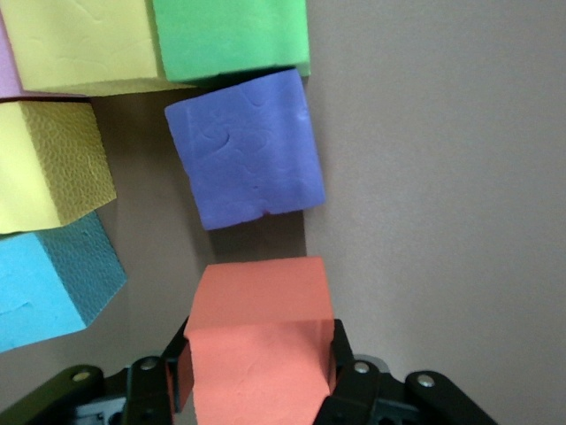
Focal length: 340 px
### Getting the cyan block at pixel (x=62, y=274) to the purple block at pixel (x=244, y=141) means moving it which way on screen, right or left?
right

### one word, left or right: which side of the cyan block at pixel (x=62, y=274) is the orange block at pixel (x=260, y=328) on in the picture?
right

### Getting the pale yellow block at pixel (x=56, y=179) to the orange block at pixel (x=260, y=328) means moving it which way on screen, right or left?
right

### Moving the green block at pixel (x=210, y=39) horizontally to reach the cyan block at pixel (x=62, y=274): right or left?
left

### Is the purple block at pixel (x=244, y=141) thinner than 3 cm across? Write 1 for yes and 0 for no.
0

